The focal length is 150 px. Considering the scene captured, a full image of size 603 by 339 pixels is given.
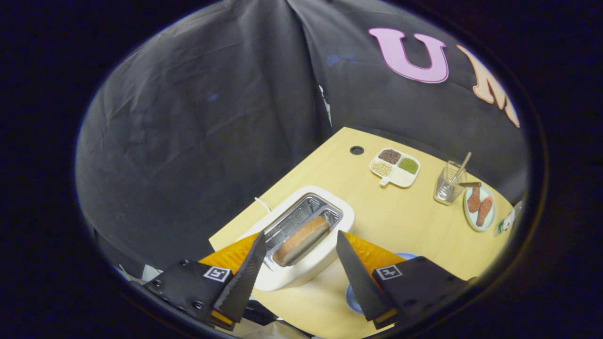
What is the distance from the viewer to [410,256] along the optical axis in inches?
9.04

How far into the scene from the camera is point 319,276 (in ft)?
0.906

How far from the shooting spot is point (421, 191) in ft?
1.217

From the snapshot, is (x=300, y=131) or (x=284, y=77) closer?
(x=284, y=77)

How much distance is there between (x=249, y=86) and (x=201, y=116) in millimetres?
223

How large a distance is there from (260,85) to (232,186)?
51.4 cm

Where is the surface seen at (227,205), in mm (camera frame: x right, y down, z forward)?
(-386, 172, 681)

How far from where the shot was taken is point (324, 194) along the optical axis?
0.856 ft

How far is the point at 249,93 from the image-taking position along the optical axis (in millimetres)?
491

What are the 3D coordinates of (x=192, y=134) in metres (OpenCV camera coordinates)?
(-0.420, -0.175, 0.441)

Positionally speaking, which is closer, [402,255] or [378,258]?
[378,258]

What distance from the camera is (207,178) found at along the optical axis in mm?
562

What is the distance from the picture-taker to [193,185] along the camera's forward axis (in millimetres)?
531

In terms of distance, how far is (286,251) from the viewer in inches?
5.66

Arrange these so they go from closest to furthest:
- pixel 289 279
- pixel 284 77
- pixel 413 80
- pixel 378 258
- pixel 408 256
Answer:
pixel 378 258 → pixel 289 279 → pixel 408 256 → pixel 413 80 → pixel 284 77

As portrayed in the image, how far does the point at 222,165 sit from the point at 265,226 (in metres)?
0.468

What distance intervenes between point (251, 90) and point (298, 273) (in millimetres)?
649

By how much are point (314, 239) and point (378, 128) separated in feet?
2.128

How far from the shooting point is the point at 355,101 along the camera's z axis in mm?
582

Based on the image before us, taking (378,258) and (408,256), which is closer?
(378,258)

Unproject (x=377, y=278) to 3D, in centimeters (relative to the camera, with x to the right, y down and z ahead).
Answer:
(4.0, 6.6, 6.1)

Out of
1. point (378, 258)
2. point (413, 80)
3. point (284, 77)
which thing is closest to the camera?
point (378, 258)

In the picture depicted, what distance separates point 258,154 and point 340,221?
0.548 metres
